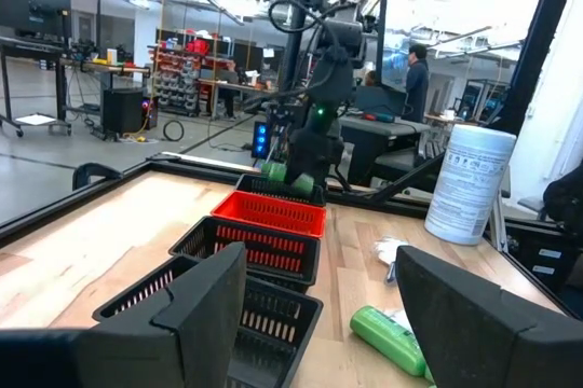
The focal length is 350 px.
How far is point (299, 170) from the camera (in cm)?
59.9
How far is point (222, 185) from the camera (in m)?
0.67
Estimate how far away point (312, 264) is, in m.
0.40
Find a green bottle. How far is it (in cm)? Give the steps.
Pixel: (379, 330)
Opposite edges: (383, 353), (402, 327)
Size in pixels = √((402 − 383)² + (353 − 327)²) = 32 px
Physical size ≈ 3.1 cm
Distance from the camera = focal length × physical size / size in pixels = 350 × 3.1 / 32 = 33.9 cm
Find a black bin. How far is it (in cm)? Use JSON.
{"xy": [283, 252], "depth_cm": 43.6}
